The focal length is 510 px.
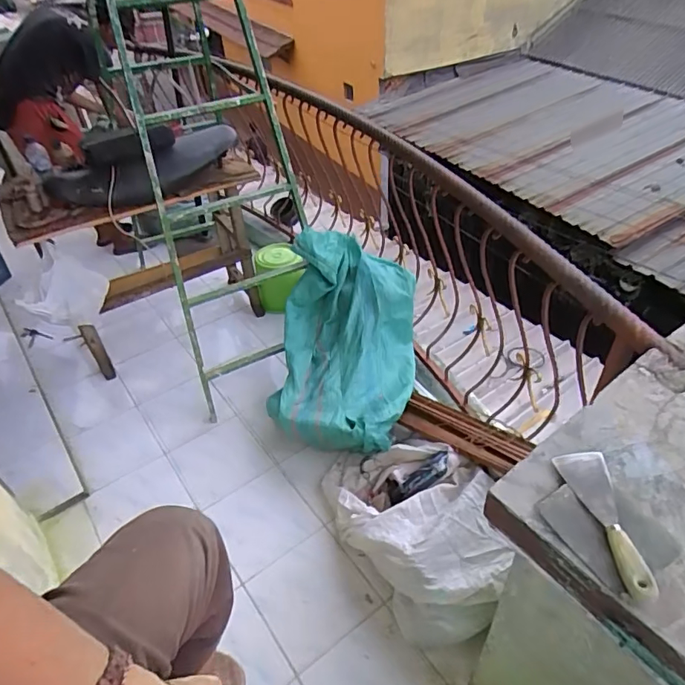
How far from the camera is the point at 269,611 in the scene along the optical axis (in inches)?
54.86

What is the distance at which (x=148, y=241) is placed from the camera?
2549 millimetres

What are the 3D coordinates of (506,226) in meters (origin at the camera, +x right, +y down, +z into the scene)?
(0.395, -0.280, 1.222)

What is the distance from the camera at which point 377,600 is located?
140.5 centimetres

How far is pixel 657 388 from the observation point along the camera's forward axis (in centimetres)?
82.4

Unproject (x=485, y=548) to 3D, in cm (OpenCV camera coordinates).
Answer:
(37.0, 53.3, 131.0)

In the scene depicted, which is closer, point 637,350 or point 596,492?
point 596,492

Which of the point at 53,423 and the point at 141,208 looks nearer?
the point at 141,208

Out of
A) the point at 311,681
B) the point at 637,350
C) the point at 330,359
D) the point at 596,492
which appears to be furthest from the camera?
the point at 330,359

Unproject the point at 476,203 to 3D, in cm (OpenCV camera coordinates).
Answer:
(35.3, -36.5, 133.5)

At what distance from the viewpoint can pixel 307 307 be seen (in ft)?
6.103

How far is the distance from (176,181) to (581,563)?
175.5 cm

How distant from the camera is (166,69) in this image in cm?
222.3

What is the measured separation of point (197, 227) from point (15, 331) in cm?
99.4

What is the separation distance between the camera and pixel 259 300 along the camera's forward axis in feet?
7.344

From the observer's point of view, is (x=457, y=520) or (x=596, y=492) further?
(x=457, y=520)

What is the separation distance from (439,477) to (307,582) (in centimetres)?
48.0

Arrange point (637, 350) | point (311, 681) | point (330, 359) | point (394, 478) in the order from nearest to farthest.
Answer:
point (637, 350) → point (311, 681) → point (394, 478) → point (330, 359)

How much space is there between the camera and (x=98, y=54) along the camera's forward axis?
2235mm

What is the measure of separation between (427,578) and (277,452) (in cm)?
71.8

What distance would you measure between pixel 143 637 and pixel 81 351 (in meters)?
2.119

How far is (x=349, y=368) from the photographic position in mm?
1697

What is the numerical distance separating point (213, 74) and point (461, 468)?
1844mm
